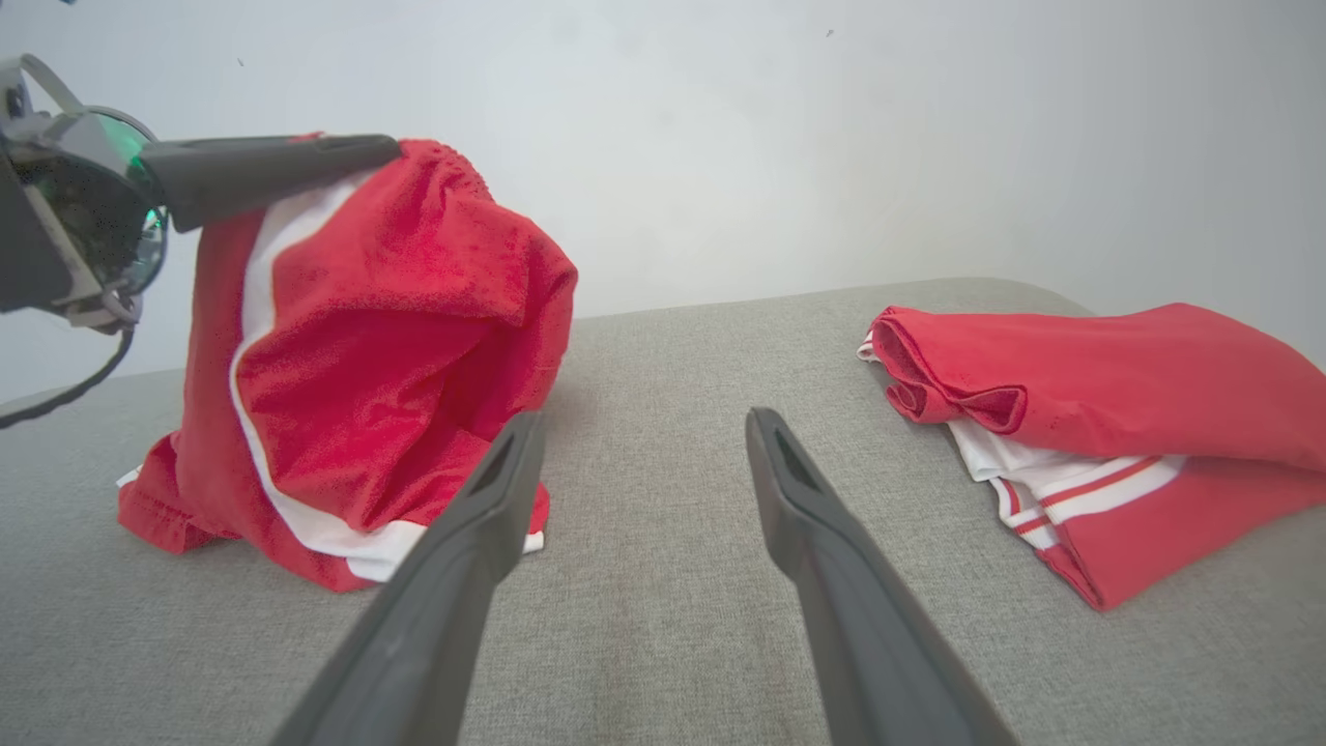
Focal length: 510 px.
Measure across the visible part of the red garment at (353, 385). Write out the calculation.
Physical span ≈ 17.8 cm
Opposite edges: (294, 571), (432, 142)
Span in the image = √((432 − 294)² + (571 − 142)²) = 451 px
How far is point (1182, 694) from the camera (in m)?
0.142
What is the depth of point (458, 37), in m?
0.439
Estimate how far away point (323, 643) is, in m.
0.181
